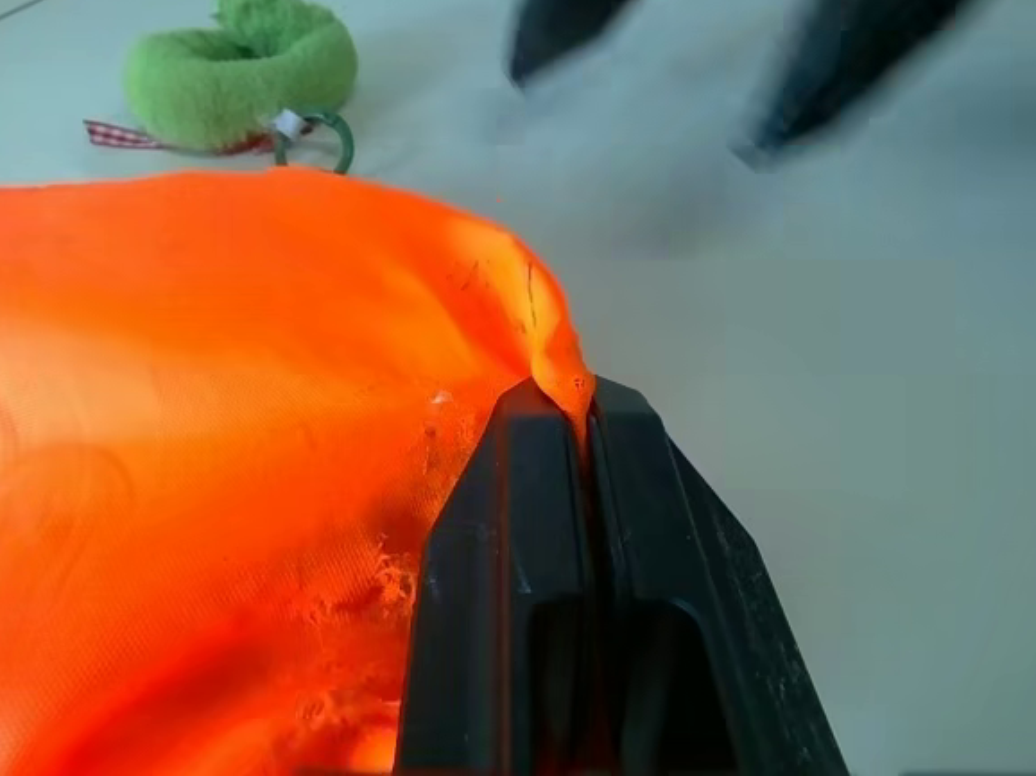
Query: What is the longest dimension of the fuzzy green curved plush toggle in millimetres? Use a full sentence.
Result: In the real world, the longest dimension of the fuzzy green curved plush toggle is about 64 millimetres.
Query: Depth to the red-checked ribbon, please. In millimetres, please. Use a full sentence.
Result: The z-distance from the camera to the red-checked ribbon is 209 millimetres.
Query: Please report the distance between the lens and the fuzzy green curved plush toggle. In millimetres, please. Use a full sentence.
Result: The camera's distance to the fuzzy green curved plush toggle comes out to 190 millimetres.
